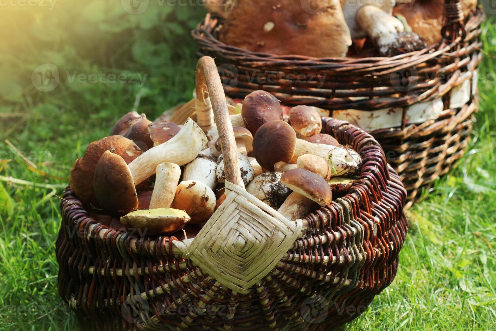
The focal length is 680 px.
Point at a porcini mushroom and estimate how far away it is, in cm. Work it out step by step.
Position in the image: (293, 147)
Endpoints: (254, 140), (360, 157)
Size in the image = √((360 - 254)² + (157 - 140)²) = 107 px
True size ≈ 12.1 cm
Depth = focal length × true size / size in the image = 680 × 12.1 / 107 = 76.9 cm
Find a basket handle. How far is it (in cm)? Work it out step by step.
Position in the image: (220, 117)
Endpoints: (204, 56), (240, 186)
Size in the image = √((240 - 204)² + (186 - 56)²) = 135 px
True size ≈ 14.3 cm
Depth = focal length × true size / size in the image = 680 × 14.3 / 135 = 72.0 cm
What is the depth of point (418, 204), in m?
1.07
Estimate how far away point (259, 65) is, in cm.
93.6
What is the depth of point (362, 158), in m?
0.80
